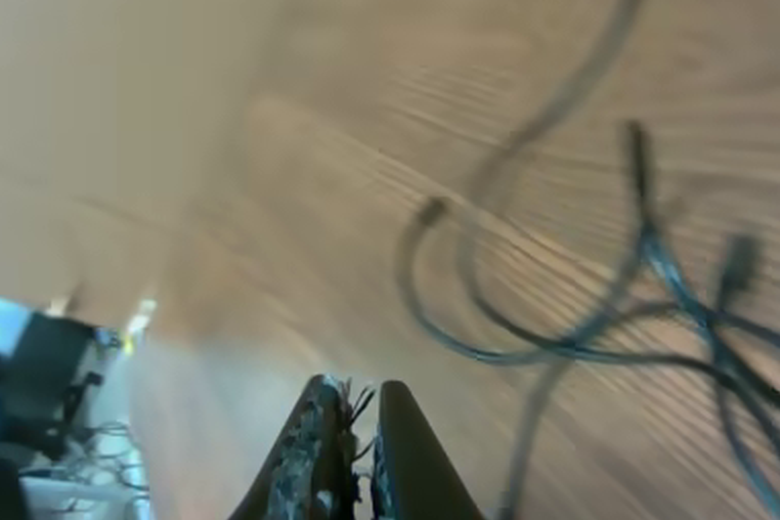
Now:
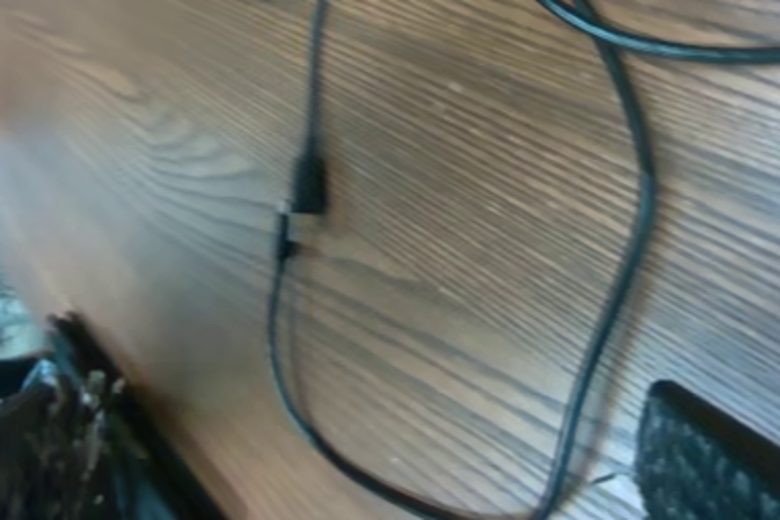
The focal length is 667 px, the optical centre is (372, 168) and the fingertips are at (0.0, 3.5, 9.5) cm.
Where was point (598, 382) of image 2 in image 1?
out of view
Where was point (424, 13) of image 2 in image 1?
[643, 445]
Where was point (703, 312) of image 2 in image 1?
out of view
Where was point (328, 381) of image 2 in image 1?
out of view
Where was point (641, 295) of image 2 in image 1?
out of view
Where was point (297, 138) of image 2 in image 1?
[491, 505]
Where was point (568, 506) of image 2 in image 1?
out of view
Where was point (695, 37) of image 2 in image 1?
out of view
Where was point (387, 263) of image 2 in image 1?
out of view
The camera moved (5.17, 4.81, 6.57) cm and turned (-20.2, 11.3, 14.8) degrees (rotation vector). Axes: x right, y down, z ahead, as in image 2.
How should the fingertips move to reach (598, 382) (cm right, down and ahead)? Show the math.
Same point in image 1: out of view, so can't triangulate
Depth by eye ≈ 22.2 cm
Right of the camera = (x - centre x) · depth / focal length = (598 - 372) · 22.2 / 667 = 7.5 cm
Down from the camera = (y - centre y) · depth / focal length = (382 - 168) · 22.2 / 667 = 7.1 cm
From the fingertips = (right, down, depth) - fingertips = (7.5, 7.1, 22.2) - (0.0, 3.5, 9.5) = (7.5, 3.6, 12.7) cm
Would the fingertips close on that exact spot? no
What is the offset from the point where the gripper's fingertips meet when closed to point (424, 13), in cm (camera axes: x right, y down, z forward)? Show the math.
Same point in image 1: (643, 445)
Lens distortion: small
With the camera's turn undone = (643, 445) rotated by (20.2, -11.3, -14.8) degrees = (514, 137)
Shift in y = 137 - 13 = 124 px
Pixels from centre = 137 - 168 = -31 px
Depth = (focal length · move down - pixels from centre · move ahead) / shift = (667 · 4.81 - (-31) · 6.57) / 124 = (3208.27 - (-203.67)) / 124 = 3411.94 / 124 = 27.5 cm
Right of the camera = (x - centre x) · depth / focal length = (424 - 372) · 27.5 / 667 = 2.1 cm
Down from the camera = (y - centre y) · depth / focal length = (13 - 168) · 27.5 / 667 = -6.4 cm
From the fingertips = (right, down, depth) - fingertips = (2.1, -6.4, 27.5) - (0.0, 3.5, 9.5) = (2.1, -9.9, 18.0) cm
Would the fingertips close on that exact spot? no
